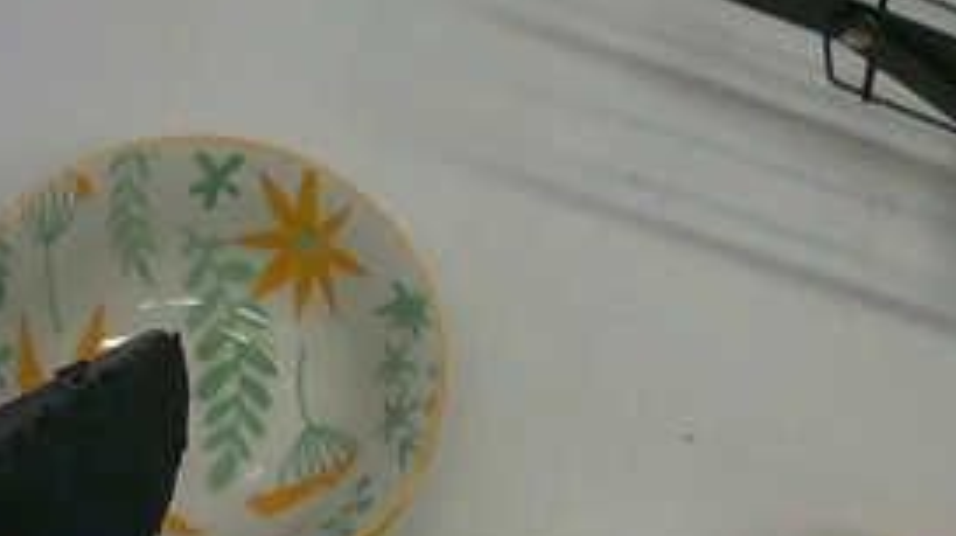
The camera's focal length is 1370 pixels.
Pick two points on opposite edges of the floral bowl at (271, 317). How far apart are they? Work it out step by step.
Real span ≈ 12.2 cm
Edge pixels: (23, 198), (393, 520)
Span in the image = √((393 - 23)² + (520 - 198)²) = 490 px
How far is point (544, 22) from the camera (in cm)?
47.9
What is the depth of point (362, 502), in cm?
34.0
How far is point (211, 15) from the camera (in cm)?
44.4
